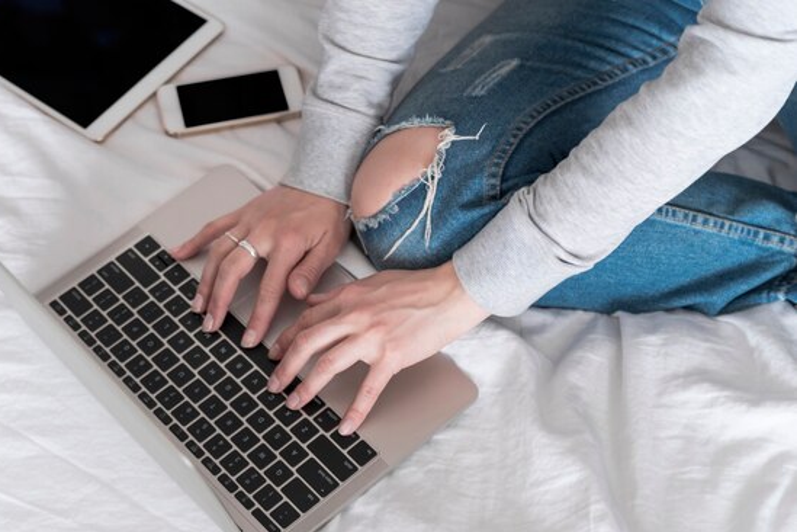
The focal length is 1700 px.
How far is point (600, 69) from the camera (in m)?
1.441
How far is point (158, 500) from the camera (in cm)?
131.6
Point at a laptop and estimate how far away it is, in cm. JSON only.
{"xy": [222, 377], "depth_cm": 135.0}
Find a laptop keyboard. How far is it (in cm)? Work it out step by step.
Position in the image: (209, 387)
Opposite edges: (93, 273), (325, 497)
Span in pixels = √((325 - 93)² + (497 - 273)²) = 322 px
True span ≈ 25.4 cm
Distance = focal length × true span / span in pixels = 1700 × 25.4 / 322 = 134.1 cm
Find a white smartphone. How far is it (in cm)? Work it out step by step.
Position in the image: (230, 101)
Opposite edges: (160, 112), (301, 89)
Span in pixels = √((301 - 160)² + (112 - 89)²) = 143 px
True span ≈ 13.0 cm
Distance = focal length × true span / span in pixels = 1700 × 13.0 / 143 = 154.5 cm
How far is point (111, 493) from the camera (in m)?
1.320
